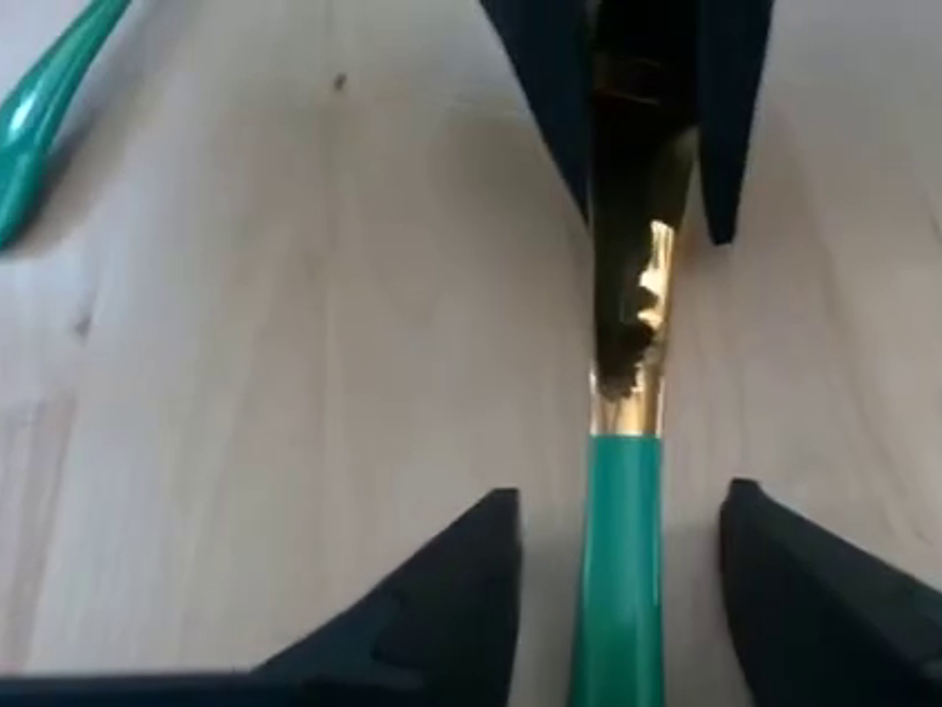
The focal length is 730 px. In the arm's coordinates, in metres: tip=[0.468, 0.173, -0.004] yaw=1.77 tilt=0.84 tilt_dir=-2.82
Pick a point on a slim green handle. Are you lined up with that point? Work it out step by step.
Slim green handle: pixel (625, 558)
Where the gripper would land if lowered vertically: (627, 528)
Offset right in the picture ~ 0.000 m
Offset up in the picture ~ -0.006 m
Picture right, in the arm's axes = (cos(yaw), sin(yaw)) = (cos(1.77), sin(1.77)) = (-0.198, 0.980)
Picture up, in the arm's axes = (-sin(yaw), cos(yaw)) = (-0.980, -0.198)
Move = offset right * picture right + offset up * picture up = 0.000 * (-0.198, 0.980) + (-0.006) * (-0.980, -0.198) = (0.006, 0.001) m
New position = tip + move = (0.468, 0.173) + (0.006, 0.001) = (0.474, 0.174) m
Length of the move = sqrt(0.006**2 + 0.001**2) = 0.006 m
Lined up (within 0.02 m)? 0.006 < 0.02, so yes
